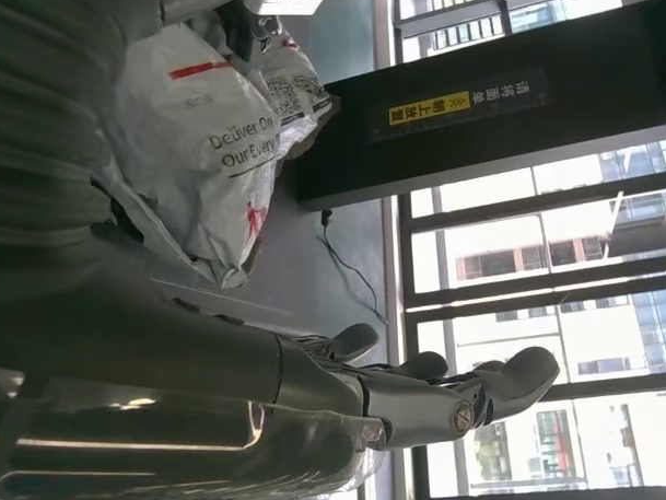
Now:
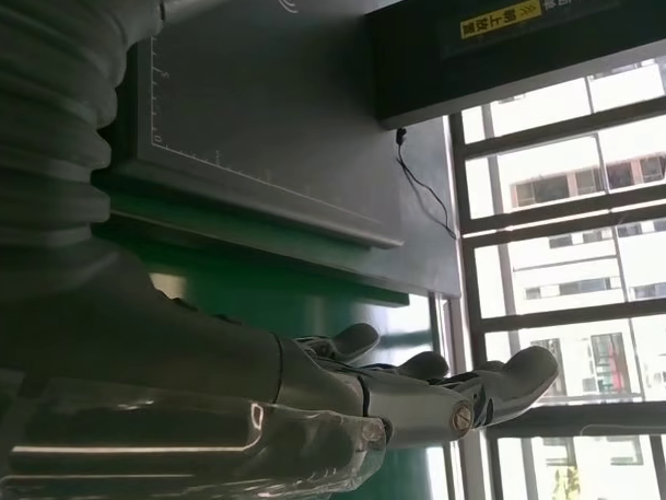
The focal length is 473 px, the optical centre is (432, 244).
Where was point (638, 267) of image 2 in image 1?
[580, 344]
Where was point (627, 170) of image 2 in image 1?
[569, 248]
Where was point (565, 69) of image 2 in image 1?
[494, 162]
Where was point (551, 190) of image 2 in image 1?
[497, 266]
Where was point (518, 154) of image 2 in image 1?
[466, 230]
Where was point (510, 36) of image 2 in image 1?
[438, 126]
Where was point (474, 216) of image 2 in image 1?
[418, 290]
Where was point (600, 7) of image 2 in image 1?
[527, 105]
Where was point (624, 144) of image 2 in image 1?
[566, 225]
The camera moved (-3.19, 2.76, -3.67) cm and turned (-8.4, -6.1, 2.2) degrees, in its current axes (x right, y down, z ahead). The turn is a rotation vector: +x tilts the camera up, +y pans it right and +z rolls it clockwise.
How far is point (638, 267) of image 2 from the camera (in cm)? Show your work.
Match in image 1: (580, 344)
Lens distortion: small
Corrected for the turn = (580, 344) rotated by (8.4, 6.1, -2.2) degrees = (636, 269)
Parallax in x = 636 - 638 = -2 px, too small to triangulate
Depth by eye ~ 283.8 cm
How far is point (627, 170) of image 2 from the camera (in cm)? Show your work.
Match in image 1: (569, 248)
Lens distortion: small
Corrected for the turn = (569, 248) rotated by (8.4, 6.1, -2.2) degrees = (626, 170)
Parallax in x = 626 - 627 = -1 px, too small to triangulate
Depth by eye ~ 295.6 cm
